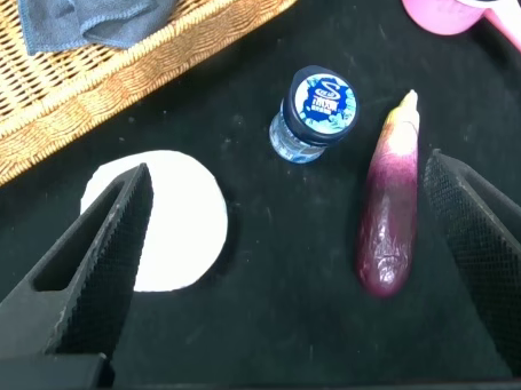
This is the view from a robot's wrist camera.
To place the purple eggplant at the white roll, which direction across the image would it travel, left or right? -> left
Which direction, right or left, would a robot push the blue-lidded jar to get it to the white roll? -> left
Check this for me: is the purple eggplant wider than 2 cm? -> yes
